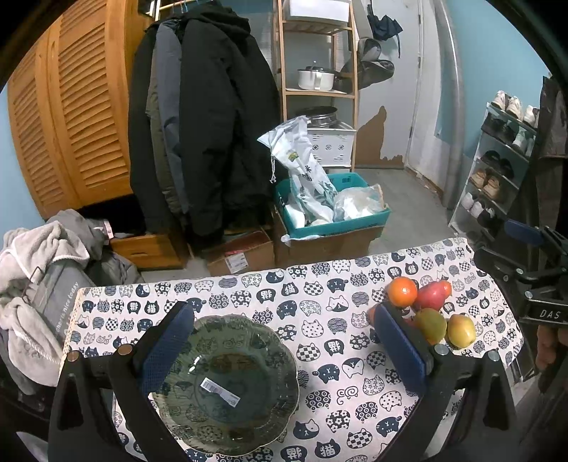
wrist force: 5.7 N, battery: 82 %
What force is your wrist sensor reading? My wrist force sensor reads 5.7 N.
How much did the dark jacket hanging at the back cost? I can't tell what the jacket cost from the picture.
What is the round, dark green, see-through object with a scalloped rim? It's a glass plate or shallow bowl.
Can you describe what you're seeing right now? I see a table with a cat-patterned cloth holding a green glass dish and a small group of fruit, with coats, a shelf of pots, boxes and a shoe rack behind it, and black gripper parts at the edges of the view.
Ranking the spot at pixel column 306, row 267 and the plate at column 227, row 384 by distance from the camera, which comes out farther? I'd go with the spot at pixel column 306, row 267.
